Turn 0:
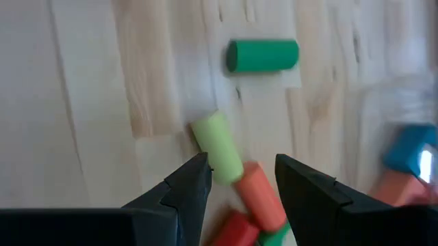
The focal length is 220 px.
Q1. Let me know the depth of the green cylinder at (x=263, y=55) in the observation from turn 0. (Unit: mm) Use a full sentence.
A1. The green cylinder at (x=263, y=55) in the observation from turn 0 sits 193 millimeters from the camera.

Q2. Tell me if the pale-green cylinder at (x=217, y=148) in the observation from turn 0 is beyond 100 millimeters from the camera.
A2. Yes.

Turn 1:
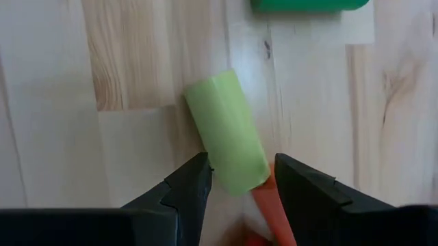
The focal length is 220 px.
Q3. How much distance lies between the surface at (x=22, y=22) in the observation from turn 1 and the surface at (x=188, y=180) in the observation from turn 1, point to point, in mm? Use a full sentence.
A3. The straight-line distance between the surface at (x=22, y=22) in the observation from turn 1 and the surface at (x=188, y=180) in the observation from turn 1 is 124 millimeters.

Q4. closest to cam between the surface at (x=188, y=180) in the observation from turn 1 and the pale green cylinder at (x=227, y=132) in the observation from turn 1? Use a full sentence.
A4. Between the surface at (x=188, y=180) in the observation from turn 1 and the pale green cylinder at (x=227, y=132) in the observation from turn 1, the lens is nearest to the surface at (x=188, y=180) in the observation from turn 1.

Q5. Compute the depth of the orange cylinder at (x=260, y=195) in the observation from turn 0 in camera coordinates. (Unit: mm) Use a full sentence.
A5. Looking through the camera, the orange cylinder at (x=260, y=195) in the observation from turn 0 is about 198 millimeters away.

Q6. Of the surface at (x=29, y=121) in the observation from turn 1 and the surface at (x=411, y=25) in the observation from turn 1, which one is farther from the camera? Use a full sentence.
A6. Of the surface at (x=411, y=25) in the observation from turn 1 and the surface at (x=29, y=121) in the observation from turn 1, the more distant from the viewpoint is the surface at (x=411, y=25) in the observation from turn 1.

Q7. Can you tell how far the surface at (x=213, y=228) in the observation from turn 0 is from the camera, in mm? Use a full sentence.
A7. Along the camera's viewing axis, the surface at (x=213, y=228) in the observation from turn 0 is 214 millimeters out.

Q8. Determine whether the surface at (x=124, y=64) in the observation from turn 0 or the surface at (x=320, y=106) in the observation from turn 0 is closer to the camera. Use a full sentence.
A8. Between the surface at (x=320, y=106) in the observation from turn 0 and the surface at (x=124, y=64) in the observation from turn 0, the nearer to the camera turns out to be the surface at (x=124, y=64) in the observation from turn 0.

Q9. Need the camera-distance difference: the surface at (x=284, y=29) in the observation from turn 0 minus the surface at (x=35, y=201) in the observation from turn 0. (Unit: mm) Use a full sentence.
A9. Subtracting the depth of the surface at (x=35, y=201) in the observation from turn 0 from that of the surface at (x=284, y=29) in the observation from turn 0 gives 58 millimeters.

